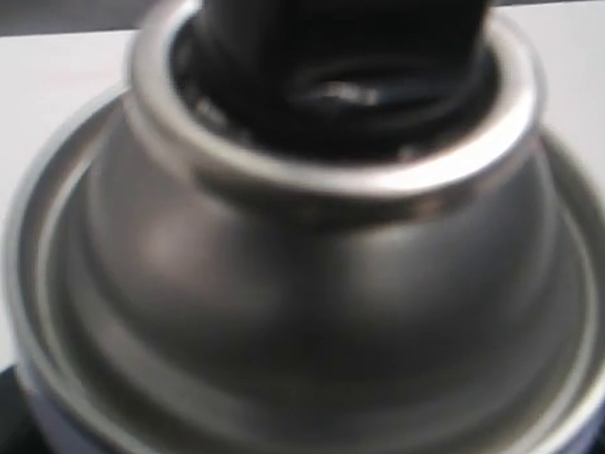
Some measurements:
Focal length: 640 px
distance from camera to pixel (26, 85)?
A. 3.5 cm B. 33.0 cm C. 15.6 cm D. 7.4 cm
B. 33.0 cm
Checking: how far is pixel (9, 163) from pixel (0, 188)? Measure in centimetres.
1.6 cm
camera to pixel (40, 30) distance pls
A. 63.4 cm B. 44.3 cm
A. 63.4 cm
